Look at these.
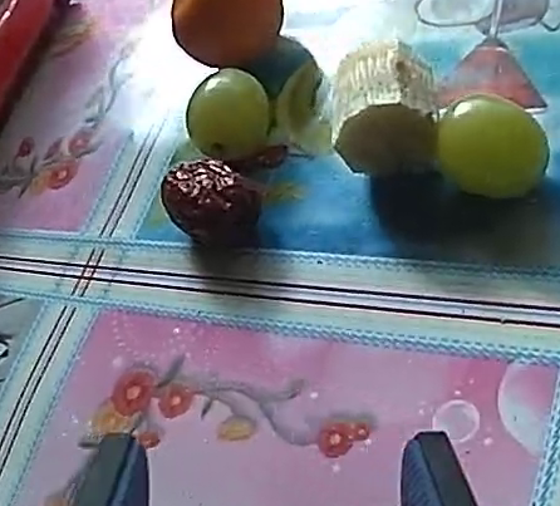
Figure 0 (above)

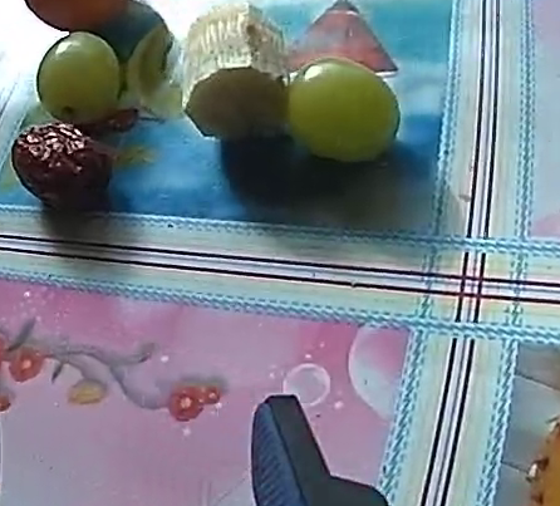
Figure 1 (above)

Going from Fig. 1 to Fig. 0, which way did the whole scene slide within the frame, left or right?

right

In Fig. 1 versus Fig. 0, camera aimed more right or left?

right

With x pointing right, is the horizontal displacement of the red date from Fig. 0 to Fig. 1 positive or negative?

negative

